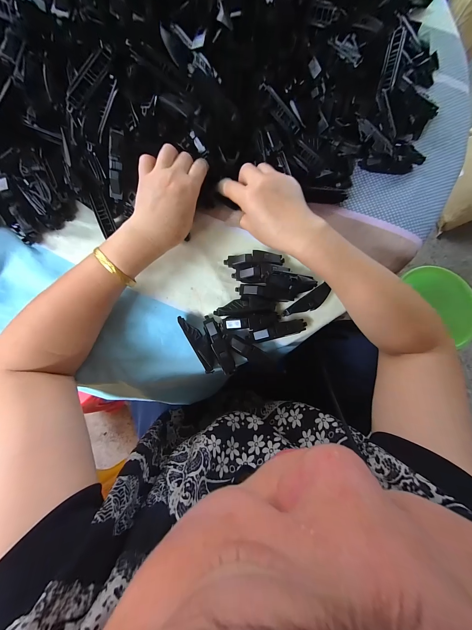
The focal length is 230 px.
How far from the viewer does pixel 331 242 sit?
25.0 cm

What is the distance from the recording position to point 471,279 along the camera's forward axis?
1250 millimetres

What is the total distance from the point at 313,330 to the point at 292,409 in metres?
0.121

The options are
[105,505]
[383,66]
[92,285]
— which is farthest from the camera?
[383,66]

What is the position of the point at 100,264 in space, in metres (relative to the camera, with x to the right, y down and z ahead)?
(-0.143, -0.053, 0.242)

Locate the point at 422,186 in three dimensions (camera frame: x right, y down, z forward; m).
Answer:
(0.297, -0.204, 0.367)

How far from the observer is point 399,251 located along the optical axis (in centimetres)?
33.5

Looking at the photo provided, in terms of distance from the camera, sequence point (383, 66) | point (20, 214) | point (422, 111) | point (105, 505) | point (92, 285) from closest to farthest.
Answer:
point (105, 505) < point (92, 285) < point (20, 214) < point (383, 66) < point (422, 111)

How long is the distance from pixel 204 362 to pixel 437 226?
5.311 feet

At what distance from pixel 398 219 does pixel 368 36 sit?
0.783ft

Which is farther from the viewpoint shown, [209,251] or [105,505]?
[209,251]

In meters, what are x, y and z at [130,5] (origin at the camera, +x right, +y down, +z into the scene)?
(-0.115, -0.334, 0.249)

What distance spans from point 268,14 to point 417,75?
0.320 m

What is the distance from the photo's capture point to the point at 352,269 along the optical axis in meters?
0.254

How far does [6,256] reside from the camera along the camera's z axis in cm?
30.9

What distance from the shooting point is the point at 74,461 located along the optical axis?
21.2cm

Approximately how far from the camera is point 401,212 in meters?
0.353

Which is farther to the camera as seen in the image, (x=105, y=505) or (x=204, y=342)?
(x=204, y=342)

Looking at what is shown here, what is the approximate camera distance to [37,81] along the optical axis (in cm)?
25.4

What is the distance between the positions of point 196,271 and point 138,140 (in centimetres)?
16.9

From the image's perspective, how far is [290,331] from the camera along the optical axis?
0.301 m

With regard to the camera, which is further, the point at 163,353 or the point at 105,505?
the point at 163,353

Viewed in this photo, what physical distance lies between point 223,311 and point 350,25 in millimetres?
416
